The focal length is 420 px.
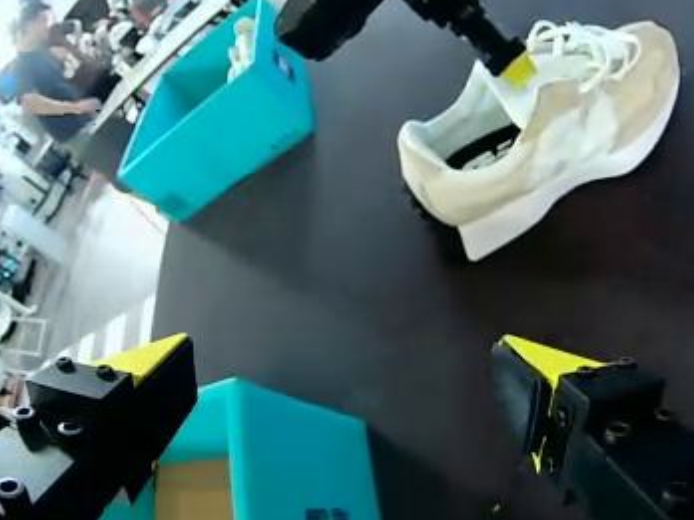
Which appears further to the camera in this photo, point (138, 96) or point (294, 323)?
point (138, 96)

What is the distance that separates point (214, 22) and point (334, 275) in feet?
6.71

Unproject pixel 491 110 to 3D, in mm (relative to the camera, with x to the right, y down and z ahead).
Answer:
(122, -122, 322)

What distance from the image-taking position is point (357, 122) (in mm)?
539

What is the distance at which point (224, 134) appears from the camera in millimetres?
564

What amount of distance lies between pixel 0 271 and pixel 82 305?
251.4 centimetres

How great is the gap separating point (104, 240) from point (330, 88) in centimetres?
329.9

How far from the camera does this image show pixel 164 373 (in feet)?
0.30

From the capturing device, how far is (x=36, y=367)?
294.0 cm

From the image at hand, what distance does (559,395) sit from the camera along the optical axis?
0.08m

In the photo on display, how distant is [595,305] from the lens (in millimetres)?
272

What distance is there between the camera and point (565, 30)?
26.8 centimetres

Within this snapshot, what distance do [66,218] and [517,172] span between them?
545.0 cm

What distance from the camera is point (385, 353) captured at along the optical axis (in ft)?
1.18

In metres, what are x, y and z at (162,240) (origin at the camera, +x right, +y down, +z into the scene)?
(-1.172, -0.094, 2.515)

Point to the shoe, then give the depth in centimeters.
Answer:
[559,134], 26.4 centimeters

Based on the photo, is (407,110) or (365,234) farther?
(407,110)

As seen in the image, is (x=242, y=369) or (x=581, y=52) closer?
(x=581, y=52)
